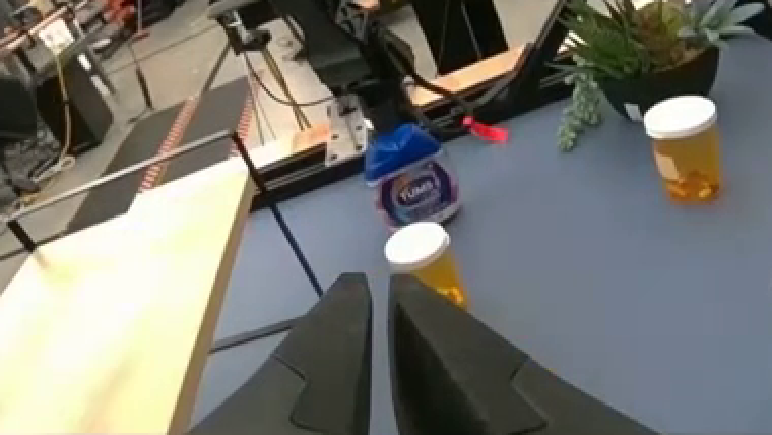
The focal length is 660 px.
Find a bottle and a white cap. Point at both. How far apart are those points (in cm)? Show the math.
Bottle: pixel (409, 173), depth ≈ 55.8 cm
White cap: pixel (681, 116), depth ≈ 45.6 cm
Gap in the image plane ≈ 18.0 cm
Depth gap = 55.8 − 45.6 = 10.2 cm
Straight-line distance = √(gap in the image plane² + depth gap²) = √(18.0² + 10.2²) = 20.7 cm
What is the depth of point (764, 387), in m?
0.336
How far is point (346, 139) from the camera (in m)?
0.771
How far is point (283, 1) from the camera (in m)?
0.600
